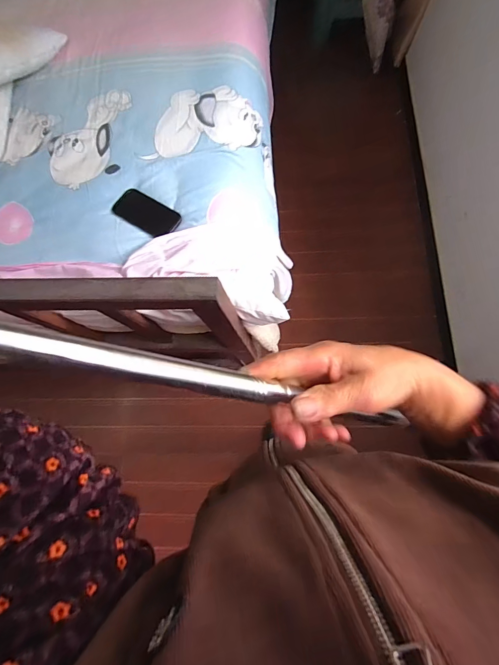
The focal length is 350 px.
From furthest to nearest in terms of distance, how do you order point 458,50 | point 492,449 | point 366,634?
point 458,50
point 492,449
point 366,634

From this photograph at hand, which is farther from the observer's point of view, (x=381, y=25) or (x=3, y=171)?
(x=381, y=25)

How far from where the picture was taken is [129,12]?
3.448 ft

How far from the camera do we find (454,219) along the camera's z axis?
110.9cm

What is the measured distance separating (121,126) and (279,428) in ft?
3.179

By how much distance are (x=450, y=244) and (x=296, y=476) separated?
3.799 ft

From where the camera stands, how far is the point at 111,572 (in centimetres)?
23.2

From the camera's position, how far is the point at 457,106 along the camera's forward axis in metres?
1.060

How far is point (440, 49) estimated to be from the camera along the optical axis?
1130mm

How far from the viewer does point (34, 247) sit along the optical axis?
2.676 ft

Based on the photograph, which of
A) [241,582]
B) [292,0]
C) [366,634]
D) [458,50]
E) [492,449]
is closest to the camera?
[366,634]

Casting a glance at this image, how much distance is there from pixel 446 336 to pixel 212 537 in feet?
4.206

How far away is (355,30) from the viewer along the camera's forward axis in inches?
62.80

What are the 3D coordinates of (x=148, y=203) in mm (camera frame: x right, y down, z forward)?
(-248, -319, 849)

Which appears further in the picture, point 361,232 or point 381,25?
point 381,25

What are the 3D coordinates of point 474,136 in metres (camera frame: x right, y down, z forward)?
(0.665, -0.579, 0.978)

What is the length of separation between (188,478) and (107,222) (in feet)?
3.662

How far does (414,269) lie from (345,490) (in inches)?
47.17

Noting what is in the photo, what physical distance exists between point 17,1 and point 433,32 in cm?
141.9

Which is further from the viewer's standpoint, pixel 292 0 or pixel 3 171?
pixel 292 0

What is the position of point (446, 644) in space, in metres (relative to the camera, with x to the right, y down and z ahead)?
(0.076, 0.119, 0.140)

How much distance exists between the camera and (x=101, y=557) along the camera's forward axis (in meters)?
0.232

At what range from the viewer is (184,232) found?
0.814 meters
